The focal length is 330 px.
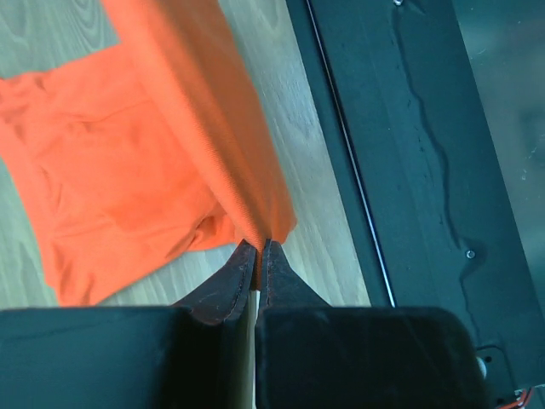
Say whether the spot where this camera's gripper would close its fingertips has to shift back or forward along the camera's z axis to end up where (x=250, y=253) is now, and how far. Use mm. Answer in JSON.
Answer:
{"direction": "back", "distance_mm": 29}

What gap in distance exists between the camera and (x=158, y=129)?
1.038ft

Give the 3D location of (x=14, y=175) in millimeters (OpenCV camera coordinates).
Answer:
(-255, -33, 323)

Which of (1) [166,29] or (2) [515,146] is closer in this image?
(1) [166,29]

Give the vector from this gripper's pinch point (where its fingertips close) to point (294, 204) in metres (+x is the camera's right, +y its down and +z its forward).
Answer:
(0.024, -0.020, 0.163)

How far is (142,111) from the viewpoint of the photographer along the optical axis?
0.317 metres

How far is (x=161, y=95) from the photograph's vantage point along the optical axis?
162mm

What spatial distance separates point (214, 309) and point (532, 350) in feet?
1.170

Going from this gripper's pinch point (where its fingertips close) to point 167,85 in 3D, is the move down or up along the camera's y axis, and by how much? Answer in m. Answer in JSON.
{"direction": "up", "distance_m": 0.075}

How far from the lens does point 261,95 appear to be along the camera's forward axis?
0.312 m

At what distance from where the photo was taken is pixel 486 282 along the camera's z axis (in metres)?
0.304

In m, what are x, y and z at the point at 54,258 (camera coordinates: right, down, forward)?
(-0.215, 0.048, 0.322)

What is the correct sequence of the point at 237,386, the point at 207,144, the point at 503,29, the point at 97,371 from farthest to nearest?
1. the point at 503,29
2. the point at 207,144
3. the point at 237,386
4. the point at 97,371

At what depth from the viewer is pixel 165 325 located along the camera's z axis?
3.3 centimetres

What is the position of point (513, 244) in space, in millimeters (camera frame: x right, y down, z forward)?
(219, 33, 303)

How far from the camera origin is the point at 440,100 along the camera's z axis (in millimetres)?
304

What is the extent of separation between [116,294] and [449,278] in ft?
1.038

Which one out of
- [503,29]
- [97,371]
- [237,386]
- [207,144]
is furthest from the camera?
[503,29]

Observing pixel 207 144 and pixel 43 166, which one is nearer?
pixel 207 144

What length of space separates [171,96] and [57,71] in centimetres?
24.1

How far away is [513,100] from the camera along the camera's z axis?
0.302m

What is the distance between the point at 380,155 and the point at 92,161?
10.78 inches

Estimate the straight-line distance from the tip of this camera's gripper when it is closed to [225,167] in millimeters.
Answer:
40

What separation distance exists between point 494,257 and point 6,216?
0.468m

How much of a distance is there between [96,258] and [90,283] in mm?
25

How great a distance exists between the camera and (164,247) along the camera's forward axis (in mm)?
318
